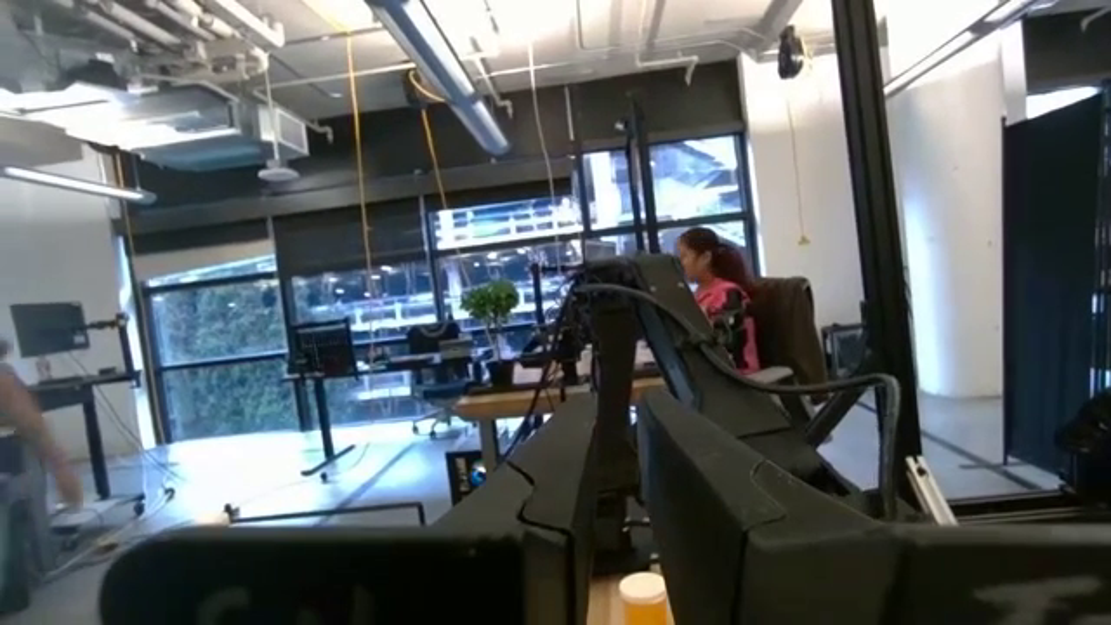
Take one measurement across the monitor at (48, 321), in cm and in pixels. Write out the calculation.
Physical size ≈ 30.3 cm
Edge pixels: (46, 304), (54, 352)
Size in the image = √((54 - 46)² + (352 - 304)²) = 49 px
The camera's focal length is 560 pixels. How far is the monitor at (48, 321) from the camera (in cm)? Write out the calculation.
Distance from the camera = focal length × physical size / size in the image = 560 × 30.3 / 49 = 346.3 cm
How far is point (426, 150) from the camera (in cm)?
468.3
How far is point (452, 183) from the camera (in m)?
4.685
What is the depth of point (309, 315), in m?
4.690
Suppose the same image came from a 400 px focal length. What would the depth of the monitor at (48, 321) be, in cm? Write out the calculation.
Distance from the camera = focal length × physical size / size in the image = 400 × 30.3 / 49 = 247.3 cm
